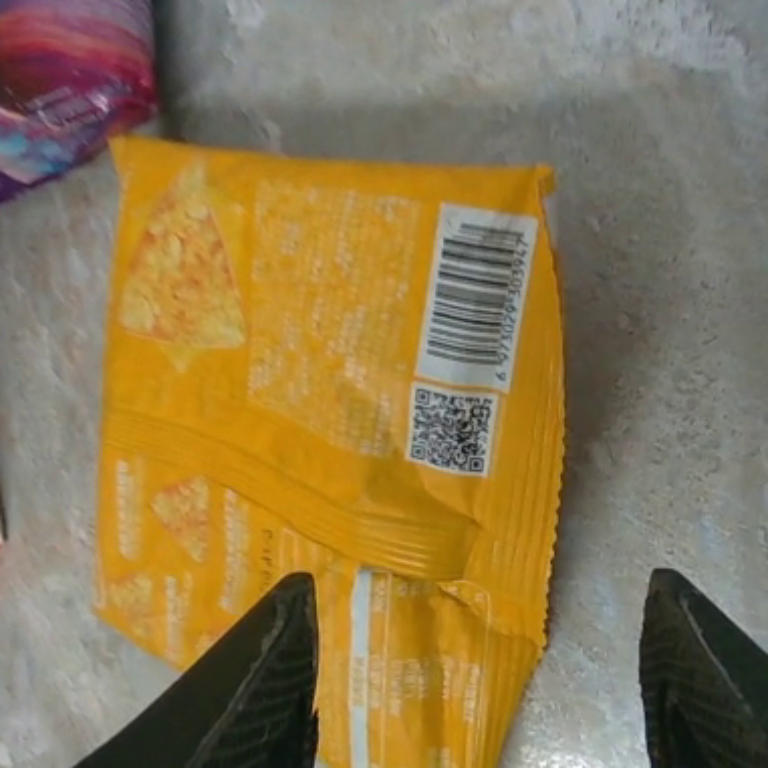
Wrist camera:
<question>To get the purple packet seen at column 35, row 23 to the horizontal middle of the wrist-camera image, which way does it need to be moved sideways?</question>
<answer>right</answer>
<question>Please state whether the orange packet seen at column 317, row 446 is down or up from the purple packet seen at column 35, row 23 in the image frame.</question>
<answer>down</answer>
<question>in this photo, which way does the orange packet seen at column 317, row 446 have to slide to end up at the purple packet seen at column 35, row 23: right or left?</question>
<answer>left</answer>
